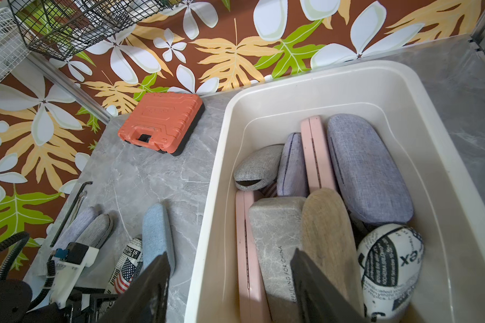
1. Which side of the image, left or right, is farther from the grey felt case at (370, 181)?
left
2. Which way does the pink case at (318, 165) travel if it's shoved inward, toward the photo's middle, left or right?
left
